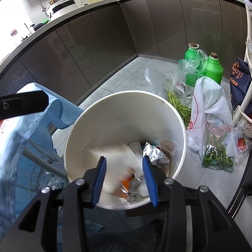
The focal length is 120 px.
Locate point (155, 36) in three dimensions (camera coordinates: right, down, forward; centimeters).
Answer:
(27.6, -84.3, 86.2)

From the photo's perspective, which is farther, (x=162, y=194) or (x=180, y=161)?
(x=180, y=161)

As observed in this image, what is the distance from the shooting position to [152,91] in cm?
85.9

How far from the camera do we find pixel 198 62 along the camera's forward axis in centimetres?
46.4

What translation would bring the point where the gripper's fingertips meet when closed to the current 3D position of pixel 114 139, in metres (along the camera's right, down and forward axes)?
(-0.030, -0.004, 0.185)

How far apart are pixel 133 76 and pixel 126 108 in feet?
2.986

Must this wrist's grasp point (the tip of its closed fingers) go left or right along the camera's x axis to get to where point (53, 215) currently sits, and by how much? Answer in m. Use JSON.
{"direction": "left", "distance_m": 0.047}

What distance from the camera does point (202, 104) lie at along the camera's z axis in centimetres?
48.5

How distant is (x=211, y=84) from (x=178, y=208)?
1.942 ft

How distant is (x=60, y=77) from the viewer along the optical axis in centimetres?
78.6

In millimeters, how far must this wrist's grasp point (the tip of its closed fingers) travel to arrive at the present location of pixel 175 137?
103

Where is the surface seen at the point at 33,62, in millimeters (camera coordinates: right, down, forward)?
(-653, -461, 564)

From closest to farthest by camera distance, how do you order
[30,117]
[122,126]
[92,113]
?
[30,117] → [92,113] → [122,126]

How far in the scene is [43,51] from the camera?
0.576 metres

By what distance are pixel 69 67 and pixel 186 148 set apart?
0.992m

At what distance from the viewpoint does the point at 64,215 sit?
0.043m

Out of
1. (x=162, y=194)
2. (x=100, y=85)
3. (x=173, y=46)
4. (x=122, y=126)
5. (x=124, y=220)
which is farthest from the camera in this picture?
(x=100, y=85)

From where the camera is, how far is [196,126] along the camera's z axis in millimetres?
512

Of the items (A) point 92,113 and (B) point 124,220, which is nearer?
(A) point 92,113

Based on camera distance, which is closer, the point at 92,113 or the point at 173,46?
the point at 92,113

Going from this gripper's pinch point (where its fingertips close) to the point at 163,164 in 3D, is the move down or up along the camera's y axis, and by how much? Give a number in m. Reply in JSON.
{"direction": "down", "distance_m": 0.054}

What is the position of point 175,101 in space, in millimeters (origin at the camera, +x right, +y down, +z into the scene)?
(311, -153, 696)

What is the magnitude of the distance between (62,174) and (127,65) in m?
1.213

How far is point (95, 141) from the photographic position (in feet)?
0.868

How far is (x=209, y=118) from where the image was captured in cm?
53.2

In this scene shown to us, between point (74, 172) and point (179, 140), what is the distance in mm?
174

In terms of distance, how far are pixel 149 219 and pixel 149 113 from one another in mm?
549
